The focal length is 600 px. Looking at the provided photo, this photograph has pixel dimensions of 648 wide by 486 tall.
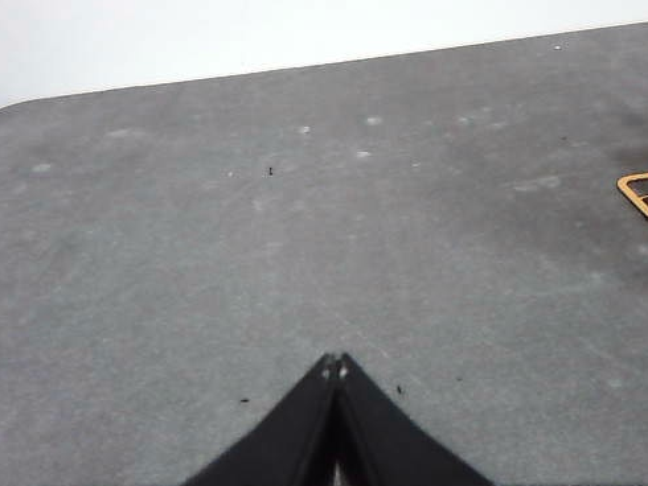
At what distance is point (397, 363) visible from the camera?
286 mm

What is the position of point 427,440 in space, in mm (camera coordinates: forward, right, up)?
(91, 16, -30)

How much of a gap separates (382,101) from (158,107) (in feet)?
0.788

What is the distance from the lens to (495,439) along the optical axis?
0.244 m

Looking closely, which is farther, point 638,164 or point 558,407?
point 638,164

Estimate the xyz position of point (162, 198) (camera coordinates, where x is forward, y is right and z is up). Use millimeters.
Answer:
(462, -123, 34)

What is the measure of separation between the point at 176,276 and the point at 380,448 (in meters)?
0.299

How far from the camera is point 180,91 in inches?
26.73

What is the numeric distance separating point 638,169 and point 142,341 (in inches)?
13.55

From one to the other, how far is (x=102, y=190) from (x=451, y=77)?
35.8 cm

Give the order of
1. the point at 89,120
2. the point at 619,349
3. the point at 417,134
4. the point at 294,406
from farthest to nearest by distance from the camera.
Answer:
the point at 89,120 → the point at 417,134 → the point at 619,349 → the point at 294,406

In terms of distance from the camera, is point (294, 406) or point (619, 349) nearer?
point (294, 406)

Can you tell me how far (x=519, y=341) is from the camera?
0.289 meters

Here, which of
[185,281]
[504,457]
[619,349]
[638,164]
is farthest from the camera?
[638,164]

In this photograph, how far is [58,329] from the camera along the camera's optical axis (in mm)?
341

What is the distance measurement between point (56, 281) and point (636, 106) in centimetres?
46.8

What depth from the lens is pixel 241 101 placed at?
24.76 inches

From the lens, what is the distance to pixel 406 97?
22.98 inches

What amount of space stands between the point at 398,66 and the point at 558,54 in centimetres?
16.7

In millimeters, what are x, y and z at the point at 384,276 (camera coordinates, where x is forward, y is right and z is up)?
(345, 35, -20)

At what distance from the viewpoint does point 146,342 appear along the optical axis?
12.67 inches

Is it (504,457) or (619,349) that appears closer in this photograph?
(504,457)

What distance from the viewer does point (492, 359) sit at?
0.281m
